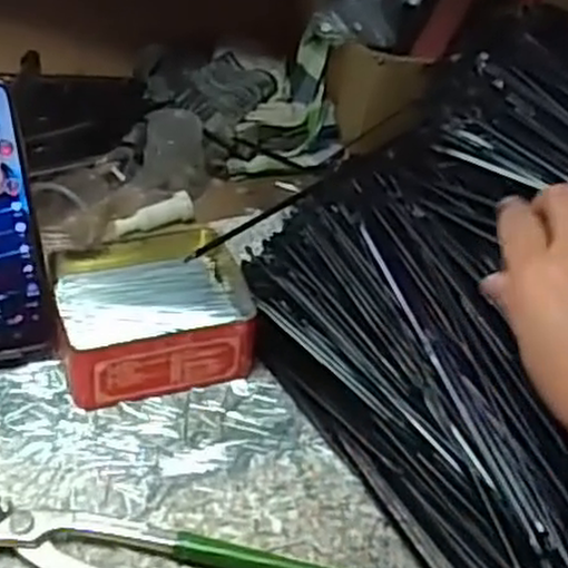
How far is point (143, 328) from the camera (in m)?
0.520
